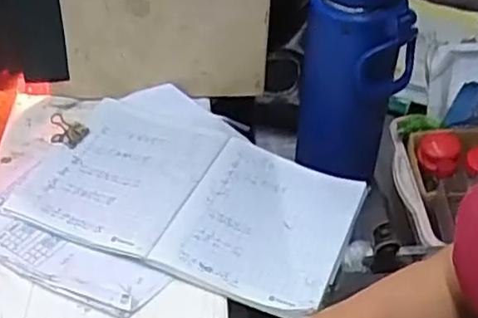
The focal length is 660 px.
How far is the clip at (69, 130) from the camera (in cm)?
71.0
